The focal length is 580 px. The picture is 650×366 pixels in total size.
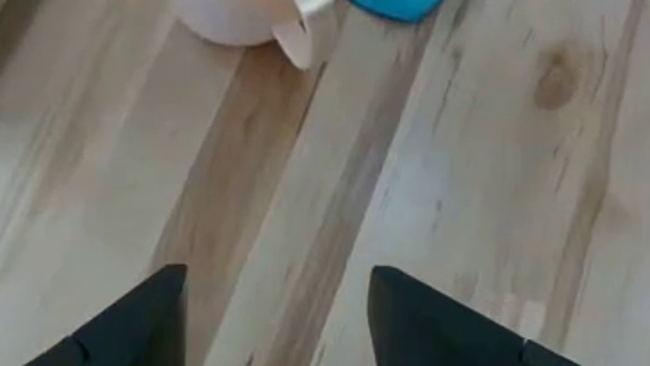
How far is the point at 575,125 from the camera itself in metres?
0.30

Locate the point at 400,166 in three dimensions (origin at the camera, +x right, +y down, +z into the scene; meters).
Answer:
(0.036, -0.008, 0.292)

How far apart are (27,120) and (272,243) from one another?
0.15 metres

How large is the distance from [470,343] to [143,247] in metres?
0.23

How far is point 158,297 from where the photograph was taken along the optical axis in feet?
0.29

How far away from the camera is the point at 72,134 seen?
0.29m

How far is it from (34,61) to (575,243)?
29.1 centimetres

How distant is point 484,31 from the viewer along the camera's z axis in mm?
318

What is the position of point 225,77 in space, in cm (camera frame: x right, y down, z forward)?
(-5.3, -5.6, 30.3)

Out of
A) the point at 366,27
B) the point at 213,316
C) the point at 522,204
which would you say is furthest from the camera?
the point at 366,27

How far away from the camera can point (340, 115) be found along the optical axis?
0.982 feet

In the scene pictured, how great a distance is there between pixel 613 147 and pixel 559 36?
6.3cm

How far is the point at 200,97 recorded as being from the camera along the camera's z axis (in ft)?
0.98

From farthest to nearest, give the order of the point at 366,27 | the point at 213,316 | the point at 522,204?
the point at 366,27 > the point at 522,204 > the point at 213,316

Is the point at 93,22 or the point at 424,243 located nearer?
the point at 424,243

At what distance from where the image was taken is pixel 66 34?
30.7 cm

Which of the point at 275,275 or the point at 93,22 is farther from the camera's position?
the point at 93,22

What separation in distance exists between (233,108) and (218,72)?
0.02 m

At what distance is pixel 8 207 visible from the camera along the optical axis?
0.28 metres

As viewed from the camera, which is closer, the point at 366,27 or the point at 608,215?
the point at 608,215

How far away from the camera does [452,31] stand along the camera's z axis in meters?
0.32

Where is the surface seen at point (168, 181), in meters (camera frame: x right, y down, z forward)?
(-0.079, -0.001, 0.284)

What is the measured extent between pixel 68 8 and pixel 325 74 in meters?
0.15
